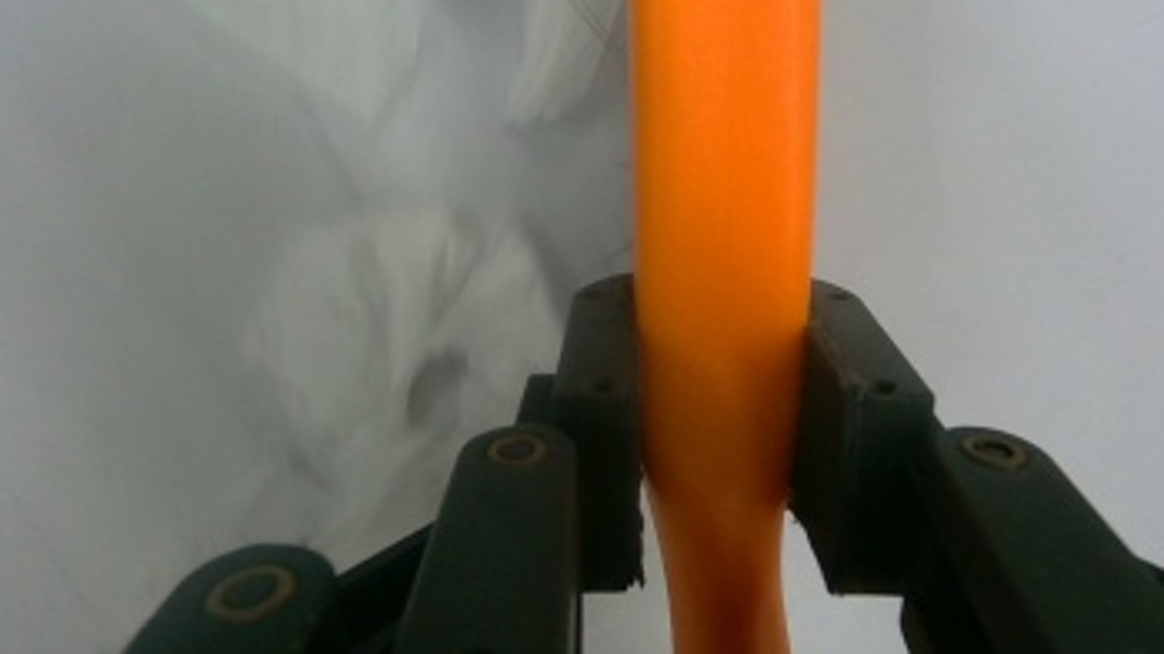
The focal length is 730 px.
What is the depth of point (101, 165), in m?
0.15
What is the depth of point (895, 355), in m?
0.08
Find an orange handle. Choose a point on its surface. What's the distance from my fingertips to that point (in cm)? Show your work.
Where the fingertips would meet: pixel (703, 338), depth ≈ 11.2 cm
Orange handle: pixel (722, 5), depth ≈ 7.9 cm
Forward = object depth - fingertip depth = 7.9 - 11.2 = -3.3 cm
Right of the fingertips ≈ -0.1 cm
Down from the fingertips ≈ -3.8 cm
Total distance = sqrt(forward^2 + right^2 + down^2) = sqrt((-3.3)^2 + (-0.1)^2 + (-3.8)^2) = 5.0 cm
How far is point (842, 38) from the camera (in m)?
0.18
